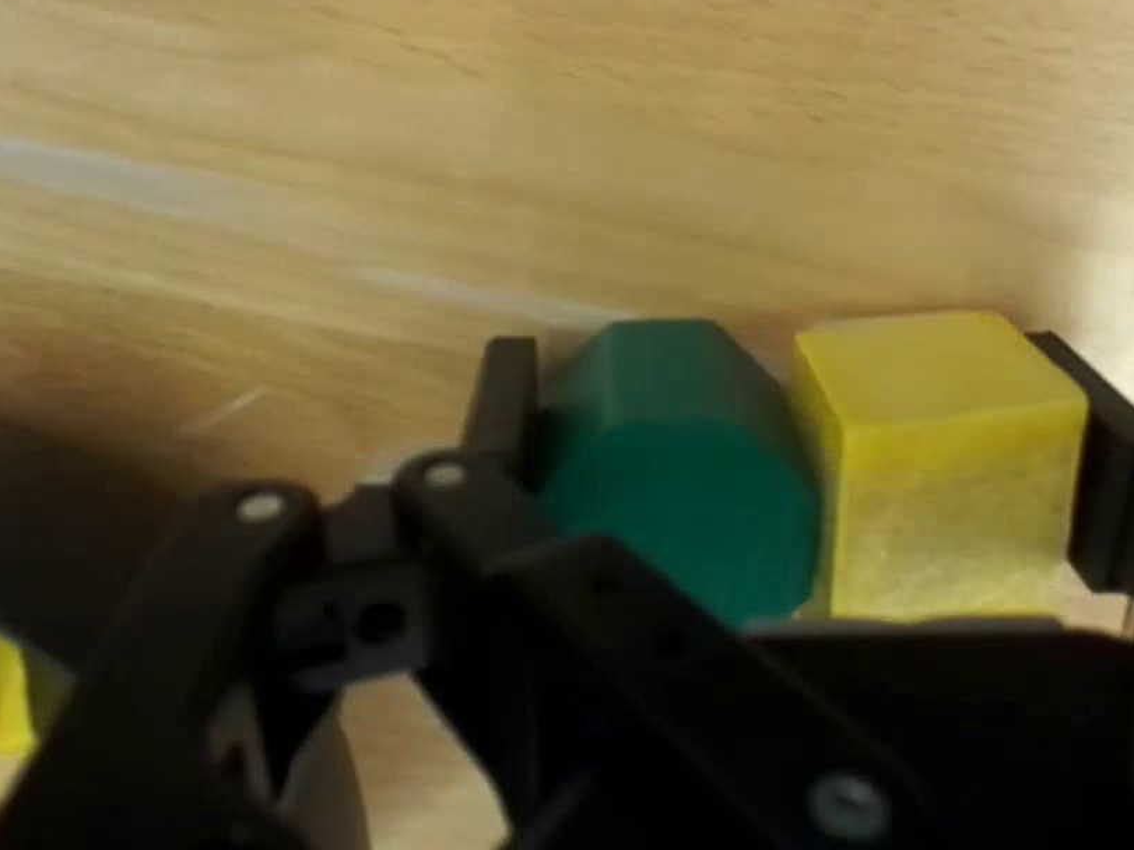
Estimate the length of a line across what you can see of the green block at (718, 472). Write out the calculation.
True size ≈ 4.4 cm
Edges: (554, 379), (818, 528)
Apparent size = √((818 - 554)² + (528 - 379)²) = 303 px
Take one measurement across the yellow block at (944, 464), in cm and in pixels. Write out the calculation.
True size ≈ 3.3 cm
Edges: (818, 471), (1077, 458)
Apparent size = √((1077 - 818)² + (471 - 458)²) = 259 px
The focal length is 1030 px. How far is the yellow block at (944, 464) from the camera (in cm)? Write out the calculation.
Distance = focal length · true size / apparent size = 1030 · 3.3 / 259 = 13.1 cm
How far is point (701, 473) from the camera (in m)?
0.130
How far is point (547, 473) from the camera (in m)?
0.133
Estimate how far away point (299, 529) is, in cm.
10.7
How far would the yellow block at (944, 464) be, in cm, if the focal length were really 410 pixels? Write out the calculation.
Distance = focal length · true size / apparent size = 410 · 3.3 / 259 = 5.2 cm
